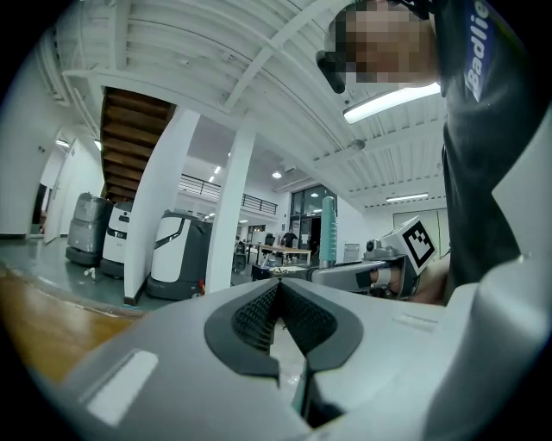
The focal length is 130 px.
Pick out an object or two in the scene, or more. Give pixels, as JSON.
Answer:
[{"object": "teal grip", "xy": [328, 226]}]

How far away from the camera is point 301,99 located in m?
1.257

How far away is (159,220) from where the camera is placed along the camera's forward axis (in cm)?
184.7

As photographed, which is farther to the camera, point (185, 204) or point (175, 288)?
point (185, 204)

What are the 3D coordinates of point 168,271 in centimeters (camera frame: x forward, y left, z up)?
(111.9, 120.2, -62.7)

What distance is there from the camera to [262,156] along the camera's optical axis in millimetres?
5894

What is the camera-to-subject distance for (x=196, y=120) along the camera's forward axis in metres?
2.105

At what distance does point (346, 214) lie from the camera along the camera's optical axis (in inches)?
211.13

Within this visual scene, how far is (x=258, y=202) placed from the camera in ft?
23.361

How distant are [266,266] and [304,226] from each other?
5294 mm

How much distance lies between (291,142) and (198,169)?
591.2cm

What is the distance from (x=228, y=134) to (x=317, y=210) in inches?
202.61

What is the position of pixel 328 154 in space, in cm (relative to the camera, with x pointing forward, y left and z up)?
(222.1, -95.4, 114.5)

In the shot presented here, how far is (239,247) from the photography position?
320.6 cm

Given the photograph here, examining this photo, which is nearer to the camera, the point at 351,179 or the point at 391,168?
the point at 391,168

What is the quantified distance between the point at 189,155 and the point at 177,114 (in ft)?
18.193

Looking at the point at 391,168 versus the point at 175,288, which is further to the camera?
the point at 391,168

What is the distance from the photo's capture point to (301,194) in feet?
23.199
